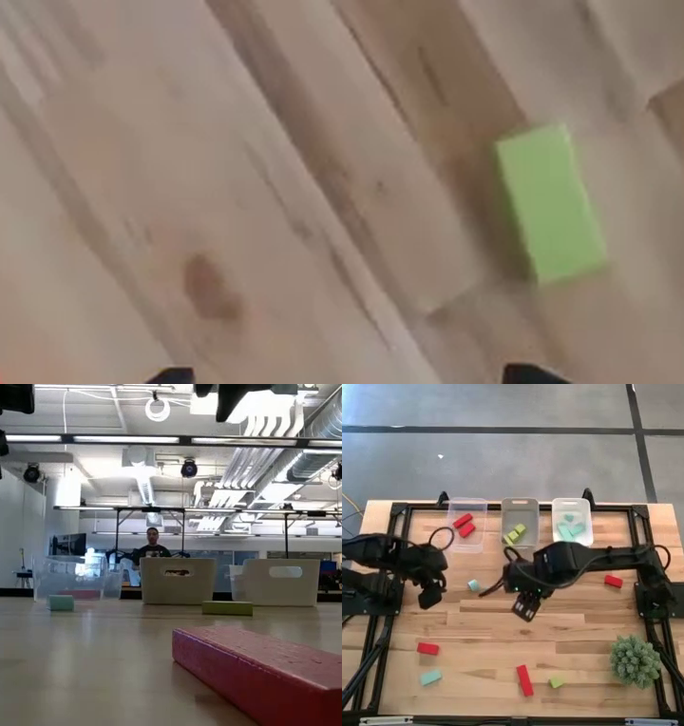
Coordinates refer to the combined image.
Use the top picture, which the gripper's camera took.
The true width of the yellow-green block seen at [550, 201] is 31 mm.
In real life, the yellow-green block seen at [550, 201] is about 61 mm long.
